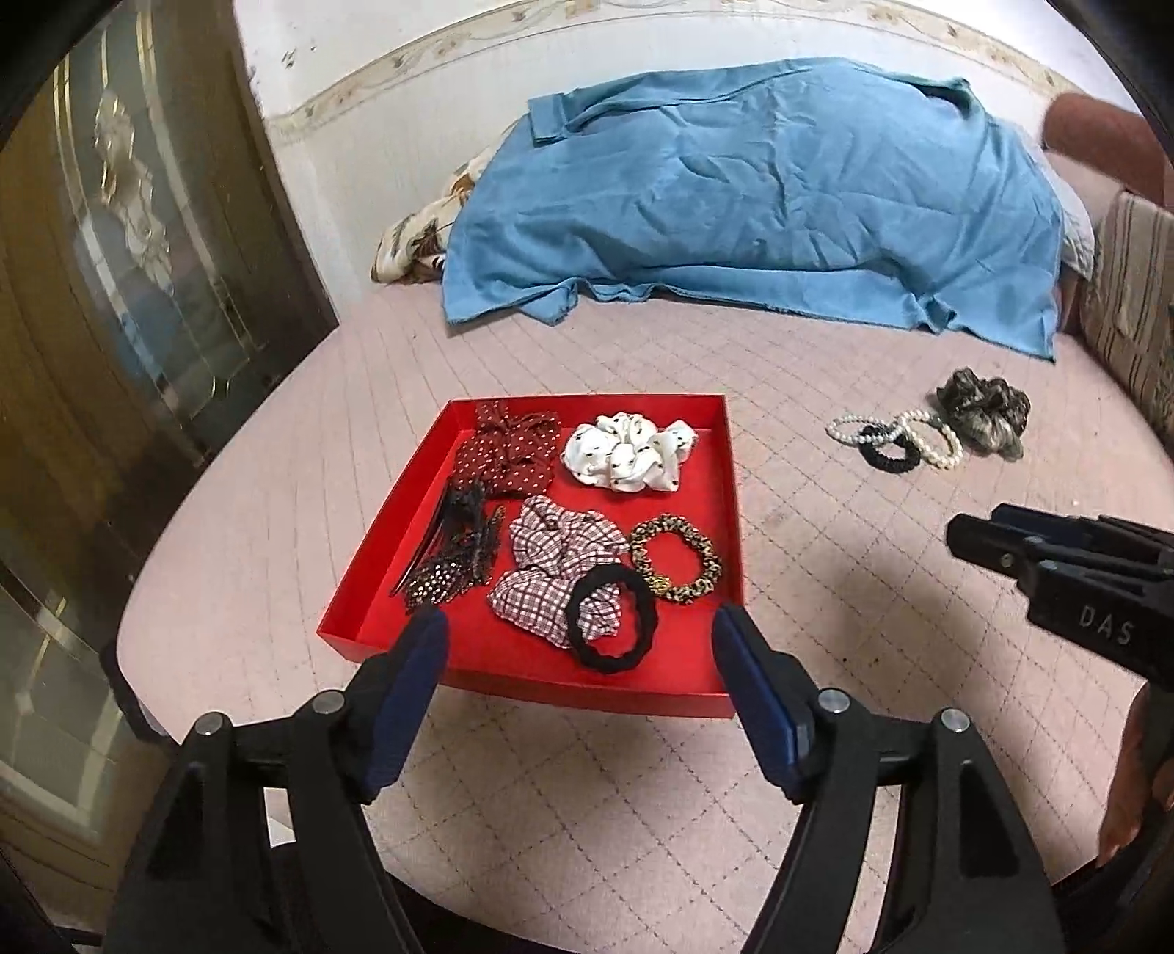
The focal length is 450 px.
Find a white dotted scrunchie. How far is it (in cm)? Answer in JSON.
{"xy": [632, 456], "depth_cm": 28.9}
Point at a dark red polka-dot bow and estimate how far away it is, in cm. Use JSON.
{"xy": [507, 456], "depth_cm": 32.7}
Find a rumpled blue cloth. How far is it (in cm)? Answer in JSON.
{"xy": [771, 199], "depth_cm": 44.5}
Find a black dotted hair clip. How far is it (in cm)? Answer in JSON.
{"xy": [456, 558], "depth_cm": 25.6}
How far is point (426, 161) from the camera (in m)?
0.779
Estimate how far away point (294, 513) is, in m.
0.364
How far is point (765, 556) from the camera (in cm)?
26.6
